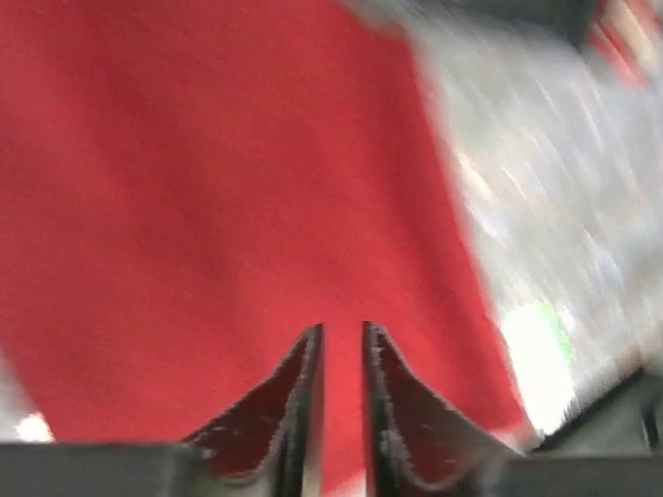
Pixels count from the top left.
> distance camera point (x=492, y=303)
Roughly 27.1 centimeters.
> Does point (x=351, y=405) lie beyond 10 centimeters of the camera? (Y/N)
Y
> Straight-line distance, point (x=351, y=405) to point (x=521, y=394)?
Straight line: 9.3 centimeters.
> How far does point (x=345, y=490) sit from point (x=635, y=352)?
Roughly 17.4 centimeters in a straight line.
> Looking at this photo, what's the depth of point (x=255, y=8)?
I'd say 20.6 centimeters.
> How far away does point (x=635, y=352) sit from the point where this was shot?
About 31.7 centimeters.
